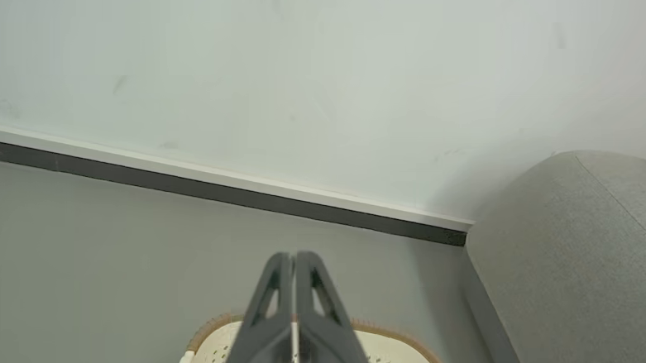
### Which has the larger distance to the camera, the spot at (40,197) or the spot at (581,324)?
spot at (40,197)

### Let me know the depth of the spot at (299,176). I need it in metres.
0.733

### Depth check: which is nearer the camera, the spot at (440,282) or the spot at (50,92)?
spot at (50,92)

